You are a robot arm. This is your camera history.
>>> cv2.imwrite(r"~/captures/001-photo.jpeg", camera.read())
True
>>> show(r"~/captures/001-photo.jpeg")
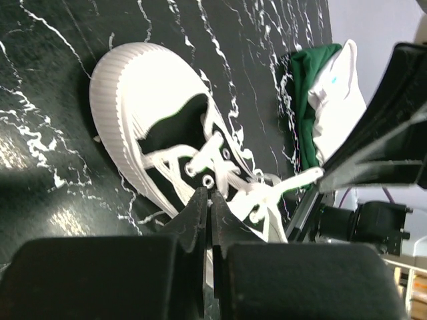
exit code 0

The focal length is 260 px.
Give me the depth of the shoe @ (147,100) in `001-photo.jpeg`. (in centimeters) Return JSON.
{"answer_cm": 16.3}
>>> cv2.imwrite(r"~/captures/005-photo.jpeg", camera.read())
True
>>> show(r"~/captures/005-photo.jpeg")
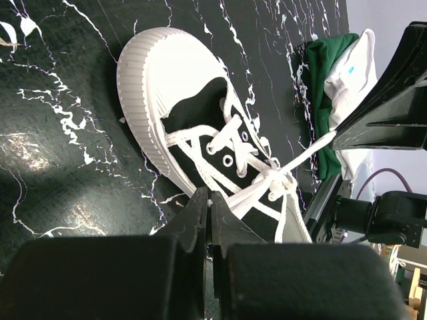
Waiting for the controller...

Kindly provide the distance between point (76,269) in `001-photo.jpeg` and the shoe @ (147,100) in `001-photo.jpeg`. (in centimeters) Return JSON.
{"answer_cm": 14.3}
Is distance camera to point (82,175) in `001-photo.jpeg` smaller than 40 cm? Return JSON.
{"answer": true}
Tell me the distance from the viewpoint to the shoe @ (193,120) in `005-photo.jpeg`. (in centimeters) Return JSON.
{"answer_cm": 18.4}
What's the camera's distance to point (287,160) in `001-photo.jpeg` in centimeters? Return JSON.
{"answer_cm": 41.2}
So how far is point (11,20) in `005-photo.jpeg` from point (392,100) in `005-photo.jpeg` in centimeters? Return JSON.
{"answer_cm": 27.4}
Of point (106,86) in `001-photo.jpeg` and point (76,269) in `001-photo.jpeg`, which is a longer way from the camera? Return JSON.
{"answer": "point (106,86) in `001-photo.jpeg`"}
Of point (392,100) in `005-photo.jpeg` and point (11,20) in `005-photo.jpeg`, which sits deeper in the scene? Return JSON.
{"answer": "point (392,100) in `005-photo.jpeg`"}
